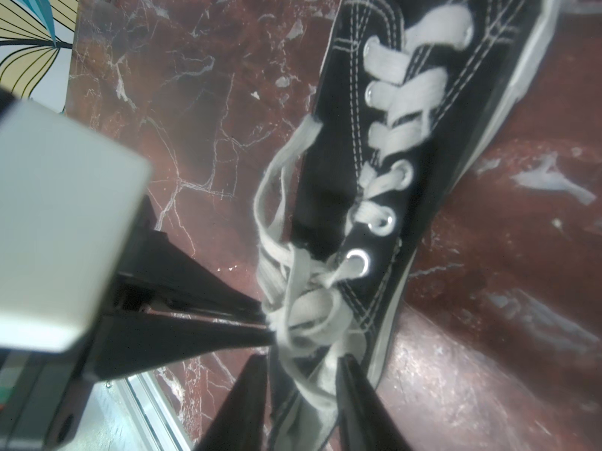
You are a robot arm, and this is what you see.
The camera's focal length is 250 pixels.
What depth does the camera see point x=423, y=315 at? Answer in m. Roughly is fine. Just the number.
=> 0.13
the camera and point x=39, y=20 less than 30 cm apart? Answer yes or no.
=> No.
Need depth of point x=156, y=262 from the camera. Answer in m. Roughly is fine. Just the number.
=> 0.10
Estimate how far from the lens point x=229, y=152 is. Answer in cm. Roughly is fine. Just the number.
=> 21
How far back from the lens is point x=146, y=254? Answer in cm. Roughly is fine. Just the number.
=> 10
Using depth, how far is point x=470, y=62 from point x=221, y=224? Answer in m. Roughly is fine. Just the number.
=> 0.19
